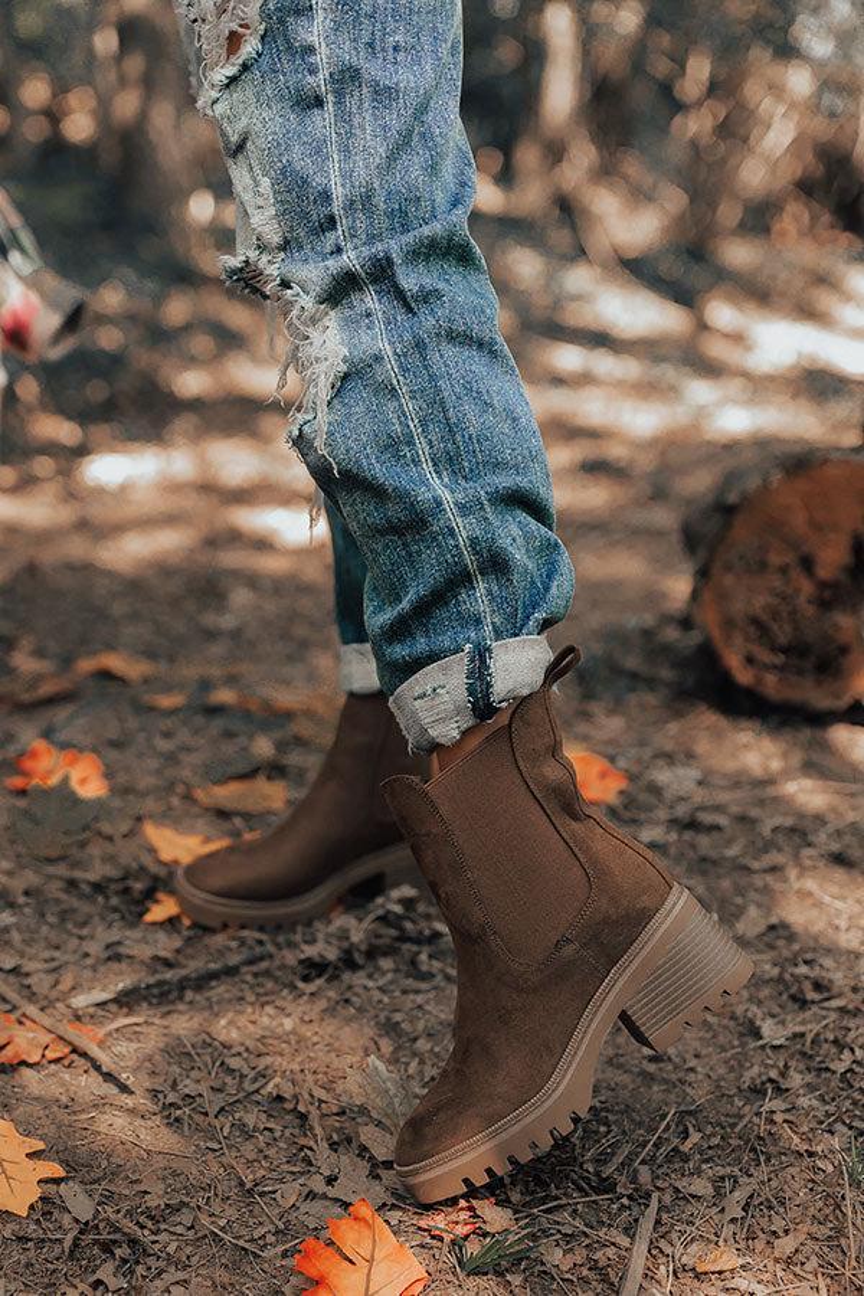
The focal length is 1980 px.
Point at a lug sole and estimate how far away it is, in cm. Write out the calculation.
Pixel: (644, 1007)
Edges: (428, 1203), (722, 929)
Apparent size = sqrt((722 - 428)**2 + (1203 - 929)**2) = 402 px
Real size ~ 24.9 cm
Depth = focal length * real size / apparent size = 1980 * 24.9 / 402 = 122.6 cm
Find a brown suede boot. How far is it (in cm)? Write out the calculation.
Pixel: (542, 946)
Edges: (524, 1158), (568, 648)
Apparent size = sqrt((568 - 524)**2 + (1158 - 648)**2) = 512 px
Real size ~ 31.8 cm
Depth = focal length * real size / apparent size = 1980 * 31.8 / 512 = 123.0 cm
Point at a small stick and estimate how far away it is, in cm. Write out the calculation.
Pixel: (172, 979)
Edges: (69, 1005), (272, 952)
Apparent size = sqrt((272 - 69)**2 + (1005 - 952)**2) = 210 px
Real size ~ 15.4 cm
Depth = focal length * real size / apparent size = 1980 * 15.4 / 210 = 145.2 cm
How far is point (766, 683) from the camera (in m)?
1.90
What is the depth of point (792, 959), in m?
1.46
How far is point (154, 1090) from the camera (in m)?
1.33
